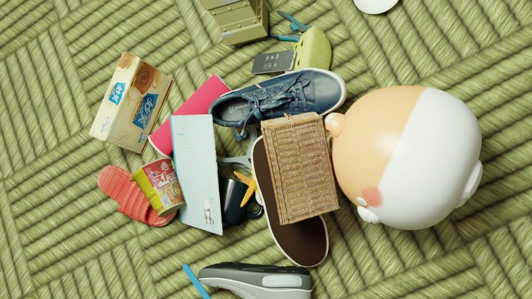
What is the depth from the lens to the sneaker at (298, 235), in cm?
109.9
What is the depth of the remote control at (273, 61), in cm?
114.9
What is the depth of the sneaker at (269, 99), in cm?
104.0
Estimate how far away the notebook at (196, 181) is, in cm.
112.8
